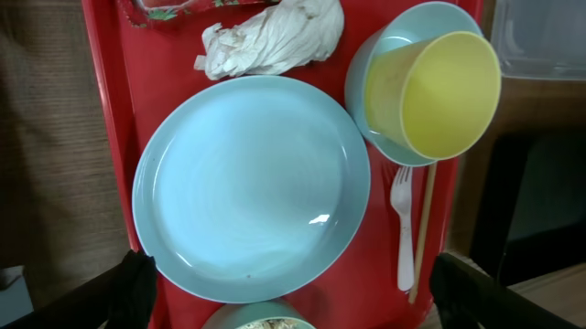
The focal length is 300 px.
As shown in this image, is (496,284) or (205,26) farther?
(205,26)

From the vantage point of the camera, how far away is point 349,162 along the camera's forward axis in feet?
0.827

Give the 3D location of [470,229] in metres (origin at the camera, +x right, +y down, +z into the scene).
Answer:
(0.216, 0.079, 0.360)

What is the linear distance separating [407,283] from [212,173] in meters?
0.254

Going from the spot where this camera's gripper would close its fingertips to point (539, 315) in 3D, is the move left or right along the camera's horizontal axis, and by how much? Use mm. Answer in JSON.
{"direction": "right", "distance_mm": 50}

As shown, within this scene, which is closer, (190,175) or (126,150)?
(126,150)

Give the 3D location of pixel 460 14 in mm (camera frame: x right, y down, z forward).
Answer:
(117, -107, 207)

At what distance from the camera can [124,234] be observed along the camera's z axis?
22.1 cm

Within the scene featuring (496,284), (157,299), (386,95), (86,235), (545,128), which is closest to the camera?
(496,284)

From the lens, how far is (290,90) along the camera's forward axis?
212 mm

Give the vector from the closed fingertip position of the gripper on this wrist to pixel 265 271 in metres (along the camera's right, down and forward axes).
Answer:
(-0.024, 0.061, 0.167)

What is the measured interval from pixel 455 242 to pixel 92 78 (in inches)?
15.57

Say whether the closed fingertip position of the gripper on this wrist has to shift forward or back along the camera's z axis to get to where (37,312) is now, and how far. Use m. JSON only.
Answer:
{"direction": "back", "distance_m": 0.035}

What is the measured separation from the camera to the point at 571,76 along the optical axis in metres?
0.345

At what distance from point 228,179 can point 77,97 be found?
111 millimetres

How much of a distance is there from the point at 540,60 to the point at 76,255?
1.553 ft

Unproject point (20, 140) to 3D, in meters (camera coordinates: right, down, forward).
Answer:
(-0.171, -0.016, 0.184)

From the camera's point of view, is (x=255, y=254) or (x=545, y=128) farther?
(x=545, y=128)

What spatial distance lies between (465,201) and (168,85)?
0.332 meters

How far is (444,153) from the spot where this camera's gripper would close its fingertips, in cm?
14.2

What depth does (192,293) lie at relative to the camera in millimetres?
228

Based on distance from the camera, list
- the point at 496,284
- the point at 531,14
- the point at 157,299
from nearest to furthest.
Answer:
the point at 496,284 < the point at 157,299 < the point at 531,14

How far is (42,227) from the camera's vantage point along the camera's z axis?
0.660 feet

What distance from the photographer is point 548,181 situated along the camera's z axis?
0.382 meters

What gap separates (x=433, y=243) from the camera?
0.326m

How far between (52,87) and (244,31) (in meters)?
0.123

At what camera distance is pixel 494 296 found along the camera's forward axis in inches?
2.59
